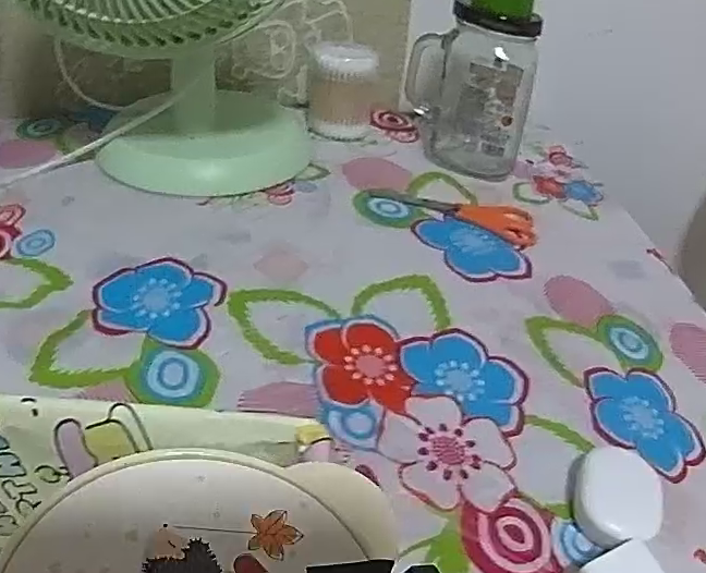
1. Determine whether the white rounded adapter @ 616,501 or the spot at pixel 296,195 is closer to the camera.
white rounded adapter @ 616,501
2. Determine whether the spot at pixel 532,354 or the cotton-swab tub @ 343,93 is closer to the camera.
spot at pixel 532,354
3. Determine whether the spot at pixel 25,431 or the spot at pixel 537,86 is closer to the camera.
spot at pixel 25,431
4. Camera-to-spot at pixel 589,107 range? Measure in centimeters. Leave out the unit.
70.1
5. How far does the camera sit from the spot at pixel 671,122? Measure in centimeters. Leave out the unit.
73.1
6. Estimate depth: the spot at pixel 674,200. Measure in centimeters. Leave out the unit.
80.4
7. need distance the cotton-swab tub @ 343,93 to the white rounded adapter @ 616,501
Measure in centimeters. Leave out the unit.
39.5
8. Now find how far the spot at pixel 674,200 is from the spot at pixel 296,195. Measure in centimeters. Leave out the unit.
56.6
